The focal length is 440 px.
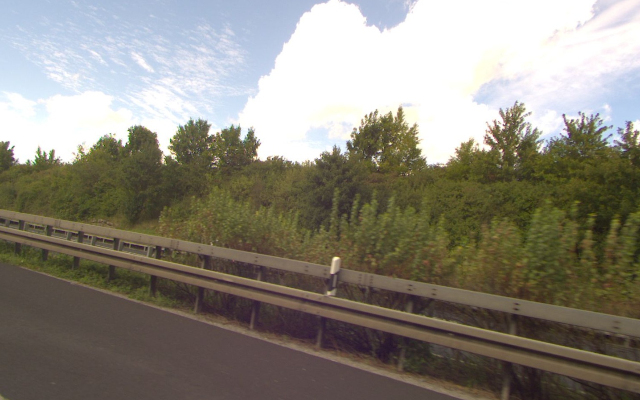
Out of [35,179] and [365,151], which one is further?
[35,179]

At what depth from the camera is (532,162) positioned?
98.1 feet

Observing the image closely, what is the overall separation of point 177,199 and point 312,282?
38.5 metres

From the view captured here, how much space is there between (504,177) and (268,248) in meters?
26.7

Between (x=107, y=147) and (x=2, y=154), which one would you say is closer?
(x=107, y=147)

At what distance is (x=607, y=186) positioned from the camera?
2221 centimetres

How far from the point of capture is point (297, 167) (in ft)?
138

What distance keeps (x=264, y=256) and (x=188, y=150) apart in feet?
141

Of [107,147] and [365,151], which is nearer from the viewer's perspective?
[365,151]

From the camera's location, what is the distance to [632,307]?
5.85 meters

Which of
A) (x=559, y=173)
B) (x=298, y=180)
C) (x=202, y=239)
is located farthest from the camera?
(x=298, y=180)

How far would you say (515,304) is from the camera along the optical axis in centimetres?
539

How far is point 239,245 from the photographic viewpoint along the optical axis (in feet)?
26.0

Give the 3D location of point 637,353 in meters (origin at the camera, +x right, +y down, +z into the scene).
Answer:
(4.32, 2.01, 6.04)

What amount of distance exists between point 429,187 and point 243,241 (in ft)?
86.9

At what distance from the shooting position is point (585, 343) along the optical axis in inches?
225

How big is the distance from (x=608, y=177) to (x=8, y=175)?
8041 centimetres

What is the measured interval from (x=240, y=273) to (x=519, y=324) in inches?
187

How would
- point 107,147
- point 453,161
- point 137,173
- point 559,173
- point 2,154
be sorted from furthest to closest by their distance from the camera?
point 2,154, point 107,147, point 137,173, point 453,161, point 559,173

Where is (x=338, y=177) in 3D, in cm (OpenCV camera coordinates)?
(124, -141, 2974)

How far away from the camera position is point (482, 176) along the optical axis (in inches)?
1198

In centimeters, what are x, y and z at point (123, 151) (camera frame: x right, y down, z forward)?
(-2526, -590, 5596)

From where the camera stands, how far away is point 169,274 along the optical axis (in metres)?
7.96
